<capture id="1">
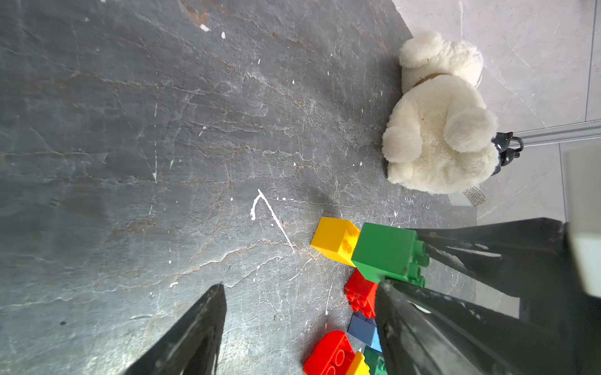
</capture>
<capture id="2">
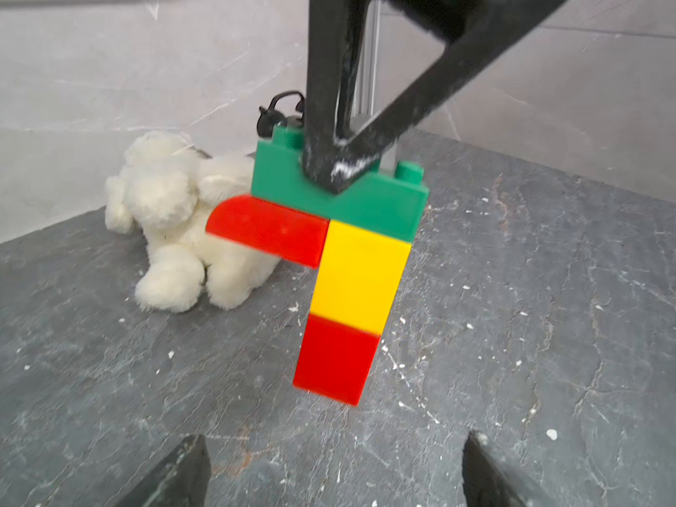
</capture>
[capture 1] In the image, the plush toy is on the right.
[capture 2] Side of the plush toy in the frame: left.
